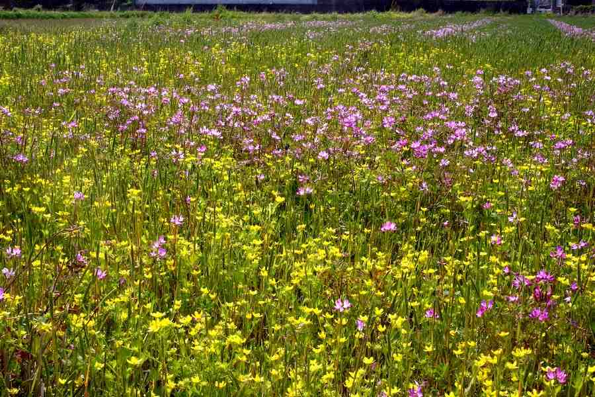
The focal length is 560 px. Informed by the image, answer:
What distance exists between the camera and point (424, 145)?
15.7 feet

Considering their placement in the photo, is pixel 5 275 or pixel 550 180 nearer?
pixel 5 275

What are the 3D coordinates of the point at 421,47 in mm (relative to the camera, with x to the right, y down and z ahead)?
(2912, -3548, 13117)

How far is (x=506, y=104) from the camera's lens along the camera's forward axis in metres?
6.55

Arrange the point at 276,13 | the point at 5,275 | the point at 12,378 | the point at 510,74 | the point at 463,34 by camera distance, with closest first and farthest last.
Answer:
the point at 12,378, the point at 5,275, the point at 510,74, the point at 463,34, the point at 276,13

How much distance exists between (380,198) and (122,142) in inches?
104

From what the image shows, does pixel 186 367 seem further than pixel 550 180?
No

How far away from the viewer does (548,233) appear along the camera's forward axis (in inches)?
140

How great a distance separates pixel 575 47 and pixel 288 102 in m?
10.7

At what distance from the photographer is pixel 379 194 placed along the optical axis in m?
4.24

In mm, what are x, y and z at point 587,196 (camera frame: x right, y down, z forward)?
(2180, -17, 4199)

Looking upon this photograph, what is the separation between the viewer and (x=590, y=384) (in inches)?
92.4

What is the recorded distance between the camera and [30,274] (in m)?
2.54

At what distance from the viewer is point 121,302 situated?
2.47 m

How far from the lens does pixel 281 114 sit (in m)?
5.83

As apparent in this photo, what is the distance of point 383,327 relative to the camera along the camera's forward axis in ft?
7.64

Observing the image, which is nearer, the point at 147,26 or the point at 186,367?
the point at 186,367

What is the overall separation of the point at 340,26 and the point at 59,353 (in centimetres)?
2301

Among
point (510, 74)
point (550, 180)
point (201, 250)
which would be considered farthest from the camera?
point (510, 74)

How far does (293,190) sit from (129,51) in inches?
327

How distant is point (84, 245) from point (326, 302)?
146 cm

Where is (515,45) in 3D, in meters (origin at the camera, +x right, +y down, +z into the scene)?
(5.39, -3.77, 13.83)

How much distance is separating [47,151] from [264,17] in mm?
33963
